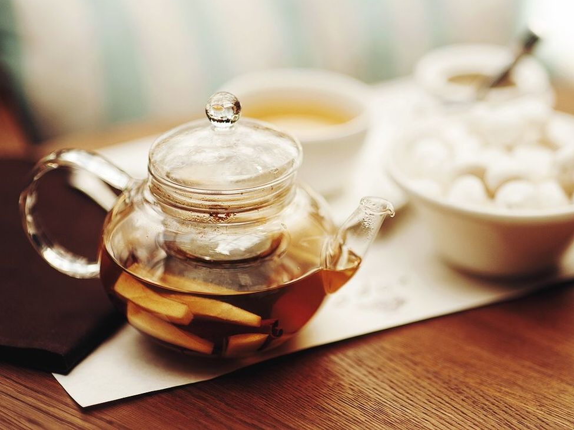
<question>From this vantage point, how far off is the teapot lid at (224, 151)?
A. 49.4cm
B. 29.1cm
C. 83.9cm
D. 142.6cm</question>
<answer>A.</answer>
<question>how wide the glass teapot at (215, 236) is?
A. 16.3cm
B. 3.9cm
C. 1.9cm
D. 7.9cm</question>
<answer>A.</answer>
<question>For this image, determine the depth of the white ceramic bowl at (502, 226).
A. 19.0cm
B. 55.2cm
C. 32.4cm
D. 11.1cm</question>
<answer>B.</answer>
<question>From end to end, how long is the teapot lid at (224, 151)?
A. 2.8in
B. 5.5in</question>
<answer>A.</answer>
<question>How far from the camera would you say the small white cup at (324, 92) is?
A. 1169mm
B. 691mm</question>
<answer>B.</answer>
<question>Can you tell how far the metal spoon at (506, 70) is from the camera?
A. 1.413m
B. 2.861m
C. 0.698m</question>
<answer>C.</answer>
